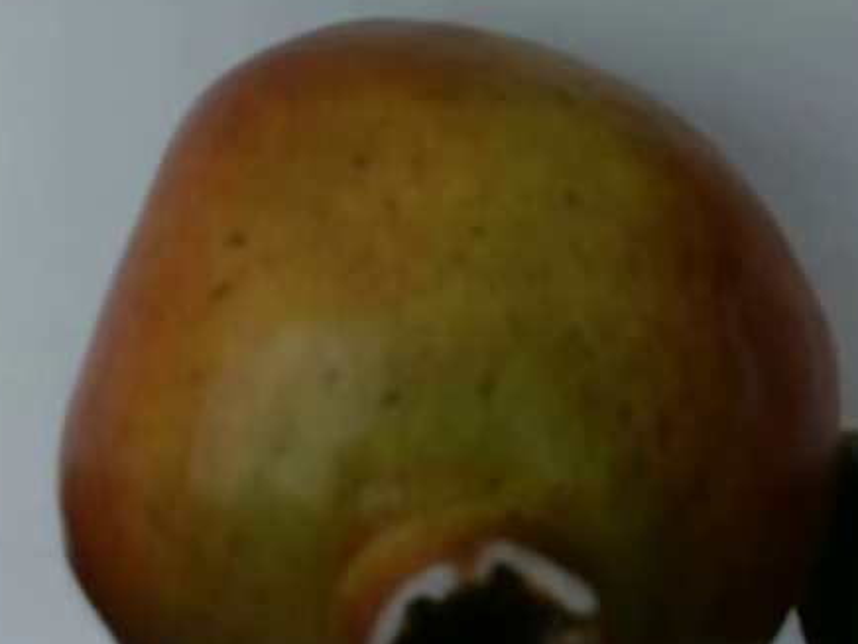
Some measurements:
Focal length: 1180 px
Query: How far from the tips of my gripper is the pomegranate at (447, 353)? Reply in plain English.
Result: I estimate 3.6 cm.
